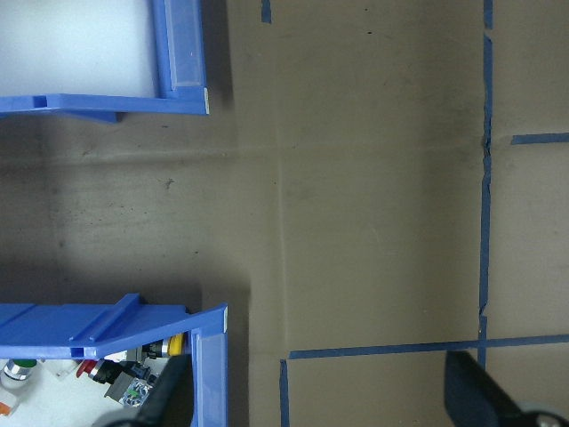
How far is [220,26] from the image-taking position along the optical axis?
430 millimetres

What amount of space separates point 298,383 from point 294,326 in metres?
0.07

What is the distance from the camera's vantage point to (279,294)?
0.47m

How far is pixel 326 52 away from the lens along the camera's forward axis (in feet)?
1.43

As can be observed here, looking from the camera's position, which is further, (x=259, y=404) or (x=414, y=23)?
(x=259, y=404)

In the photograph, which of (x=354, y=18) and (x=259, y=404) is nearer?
(x=354, y=18)

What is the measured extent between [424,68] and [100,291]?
17.10 inches

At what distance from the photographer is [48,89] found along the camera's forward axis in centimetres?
42.4

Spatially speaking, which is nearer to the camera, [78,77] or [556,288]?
[78,77]

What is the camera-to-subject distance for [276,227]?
461 millimetres

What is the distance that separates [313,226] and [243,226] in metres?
0.08

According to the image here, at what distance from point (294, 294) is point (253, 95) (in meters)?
0.23

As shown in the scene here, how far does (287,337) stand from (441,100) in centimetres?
31.8

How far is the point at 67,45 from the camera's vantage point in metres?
0.42

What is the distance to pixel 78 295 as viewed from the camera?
466 millimetres

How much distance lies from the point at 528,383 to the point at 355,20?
47.0 centimetres

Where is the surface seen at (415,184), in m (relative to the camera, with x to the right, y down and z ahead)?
(0.142, -0.031, 0.459)

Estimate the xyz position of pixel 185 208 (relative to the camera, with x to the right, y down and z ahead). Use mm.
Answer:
(-114, -5, 455)

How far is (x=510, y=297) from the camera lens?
0.48 meters

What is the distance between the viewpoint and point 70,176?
0.45 m

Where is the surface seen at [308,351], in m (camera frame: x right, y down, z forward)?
(0.023, 0.163, 0.483)
